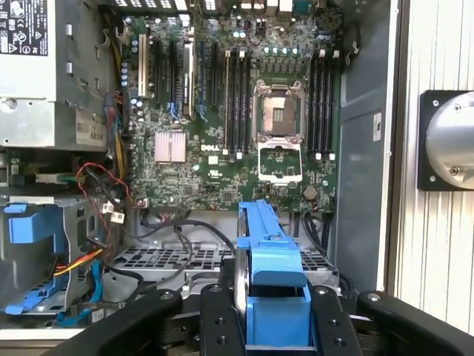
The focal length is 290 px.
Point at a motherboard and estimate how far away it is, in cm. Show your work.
Location: (231, 93)
Opposite edges: (123, 105), (337, 108)
Apparent size = sqrt((337 - 123)^2 + (108 - 105)^2) = 214 px
Physical size: about 31.5 cm
Depth = focal length * physical size / apparent size = 290 * 31.5 / 214 = 42.7 cm
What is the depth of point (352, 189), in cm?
38.4
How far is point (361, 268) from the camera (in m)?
0.349
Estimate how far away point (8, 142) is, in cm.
28.0
